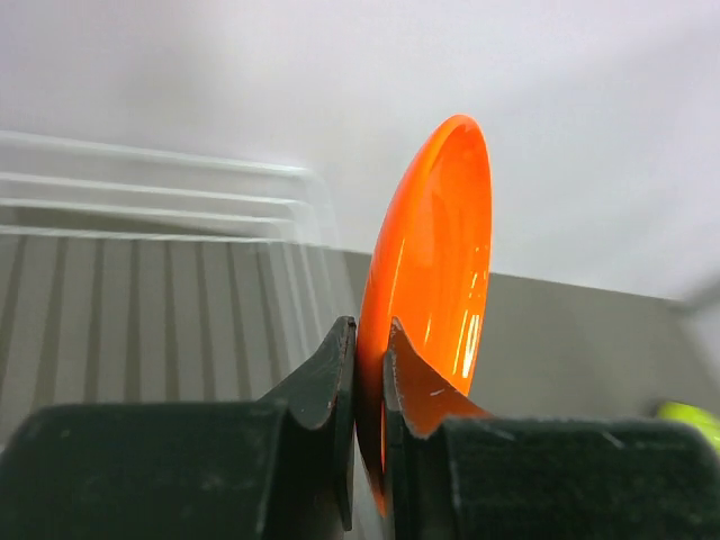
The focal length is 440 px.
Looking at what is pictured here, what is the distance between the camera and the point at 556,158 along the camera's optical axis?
48.0cm

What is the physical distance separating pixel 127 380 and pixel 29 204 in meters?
0.201

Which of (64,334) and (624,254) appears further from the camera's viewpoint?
(624,254)

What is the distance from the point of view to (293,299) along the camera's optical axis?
0.485 metres

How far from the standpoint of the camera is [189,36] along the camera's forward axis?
32.4 cm

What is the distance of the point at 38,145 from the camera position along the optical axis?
37.6 centimetres

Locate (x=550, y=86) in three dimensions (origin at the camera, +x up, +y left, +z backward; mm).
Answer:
(170, -171, -402)

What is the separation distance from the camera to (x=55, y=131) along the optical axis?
0.371 m

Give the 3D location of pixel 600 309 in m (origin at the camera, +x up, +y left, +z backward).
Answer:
(-0.064, -0.383, -0.713)

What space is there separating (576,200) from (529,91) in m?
0.195

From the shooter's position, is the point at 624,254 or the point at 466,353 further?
the point at 624,254

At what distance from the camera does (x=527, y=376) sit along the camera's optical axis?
0.566 m

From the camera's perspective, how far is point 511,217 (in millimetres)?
555

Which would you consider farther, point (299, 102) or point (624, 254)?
point (624, 254)

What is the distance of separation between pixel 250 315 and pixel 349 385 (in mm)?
381

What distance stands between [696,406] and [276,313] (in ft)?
2.193

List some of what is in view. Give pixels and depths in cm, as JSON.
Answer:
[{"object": "orange plate", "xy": [434, 280], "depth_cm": 20.8}, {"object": "blurred dish rack", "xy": [170, 280], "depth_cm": 43.8}]

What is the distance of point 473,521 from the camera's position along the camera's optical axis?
2.9 centimetres
